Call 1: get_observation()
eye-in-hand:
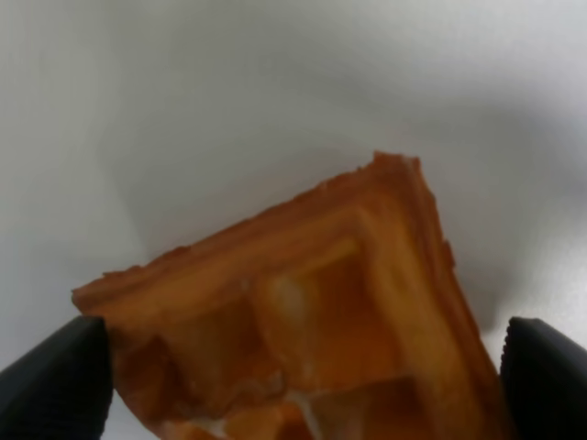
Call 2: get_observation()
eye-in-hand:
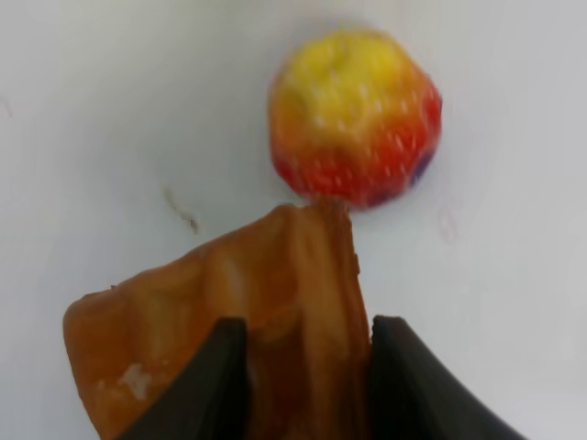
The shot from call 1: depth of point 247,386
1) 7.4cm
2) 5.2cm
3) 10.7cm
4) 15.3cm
3) 10.7cm
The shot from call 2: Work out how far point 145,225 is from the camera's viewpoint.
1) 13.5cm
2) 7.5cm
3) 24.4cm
3) 24.4cm
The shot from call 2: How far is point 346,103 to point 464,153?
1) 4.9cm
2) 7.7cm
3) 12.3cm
2) 7.7cm
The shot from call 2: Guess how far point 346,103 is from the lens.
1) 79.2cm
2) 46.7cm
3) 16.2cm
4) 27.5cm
3) 16.2cm
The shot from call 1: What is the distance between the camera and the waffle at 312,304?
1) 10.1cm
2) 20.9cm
1) 10.1cm
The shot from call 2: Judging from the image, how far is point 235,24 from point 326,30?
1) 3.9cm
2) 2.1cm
1) 3.9cm
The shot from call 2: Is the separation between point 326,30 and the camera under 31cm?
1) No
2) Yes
2) Yes
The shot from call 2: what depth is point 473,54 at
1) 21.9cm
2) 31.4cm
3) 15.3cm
1) 21.9cm
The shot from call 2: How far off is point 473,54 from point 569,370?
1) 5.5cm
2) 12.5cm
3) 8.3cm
2) 12.5cm
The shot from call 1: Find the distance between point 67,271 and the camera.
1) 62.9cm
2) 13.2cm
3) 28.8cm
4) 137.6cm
2) 13.2cm
